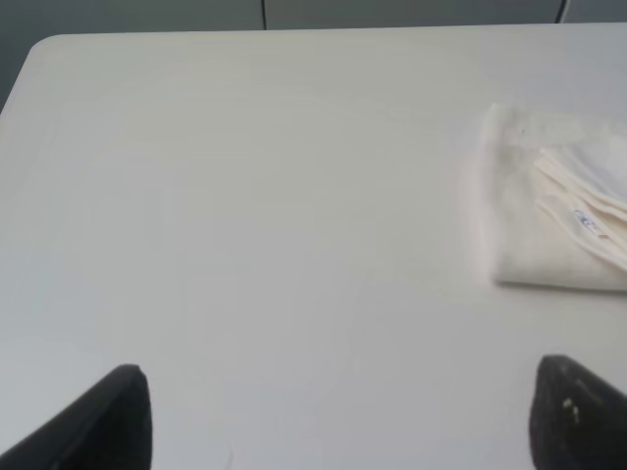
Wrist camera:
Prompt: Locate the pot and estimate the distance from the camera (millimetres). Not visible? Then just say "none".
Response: none

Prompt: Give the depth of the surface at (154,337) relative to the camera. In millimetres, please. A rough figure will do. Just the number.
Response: 428

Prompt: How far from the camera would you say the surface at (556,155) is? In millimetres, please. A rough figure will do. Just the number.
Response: 513

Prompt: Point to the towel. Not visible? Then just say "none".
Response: (550,211)

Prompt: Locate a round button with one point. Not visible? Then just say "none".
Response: none

